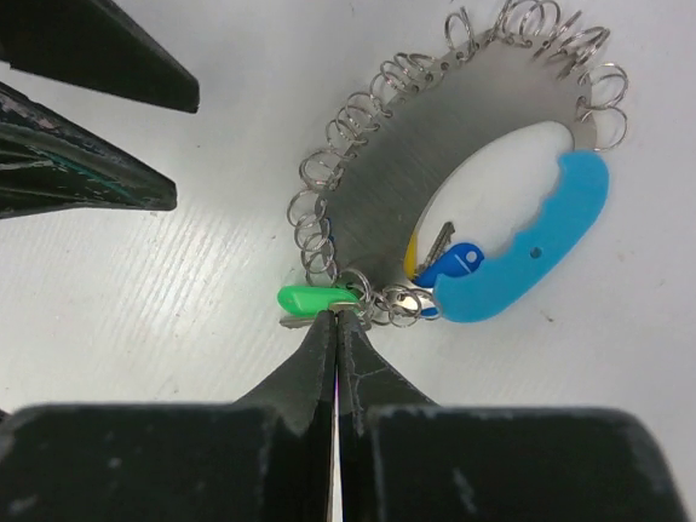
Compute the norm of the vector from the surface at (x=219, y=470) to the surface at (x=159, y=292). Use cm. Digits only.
25.7
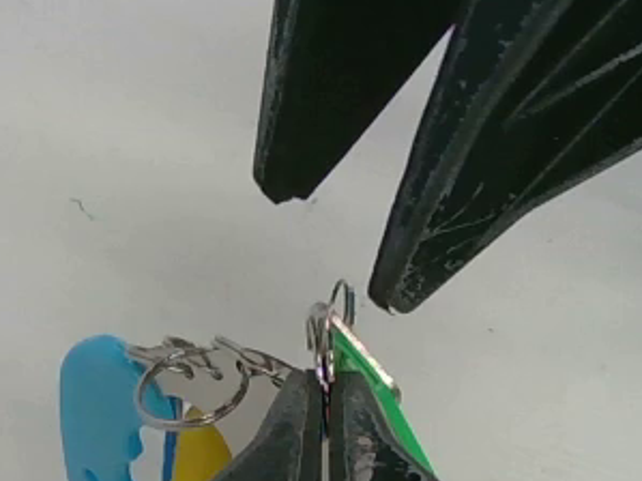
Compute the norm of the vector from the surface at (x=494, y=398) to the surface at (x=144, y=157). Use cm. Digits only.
20.9
